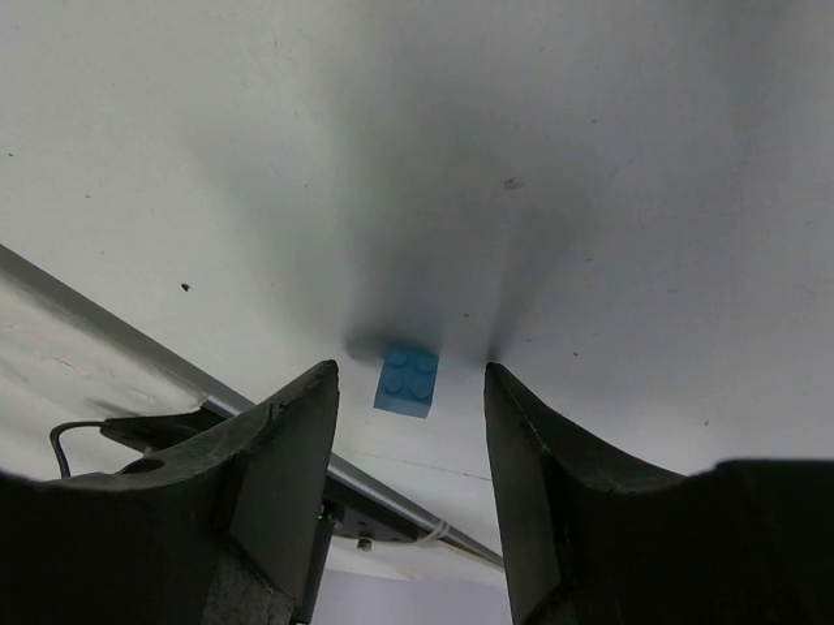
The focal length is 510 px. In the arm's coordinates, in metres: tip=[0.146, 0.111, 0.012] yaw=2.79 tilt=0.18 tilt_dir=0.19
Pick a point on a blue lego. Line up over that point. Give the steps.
Blue lego: pixel (409, 367)
Where the gripper would land: (409, 373)
Error right in the image ≈ 0.000 m
Error up in the image ≈ 0.002 m
Image right, in the arm's axes = (cos(yaw), sin(yaw)) = (cos(2.79), sin(2.79)) = (-0.939, 0.344)
Image up, in the arm's axes = (-sin(yaw), cos(yaw)) = (-0.344, -0.939)
Move = error right × image right + error up × image up = 0.000 × (-0.939, 0.344) + 0.002 × (-0.344, -0.939) = (-0.001, -0.002) m
New position = tip + move = (0.146, 0.111) + (-0.001, -0.002) = (0.145, 0.109) m
Length of the move = √((-0.001)² + (-0.002)²) = 0.002 m
Lined up before moving (within 0.02 m)? 0.002 < 0.02, so yes
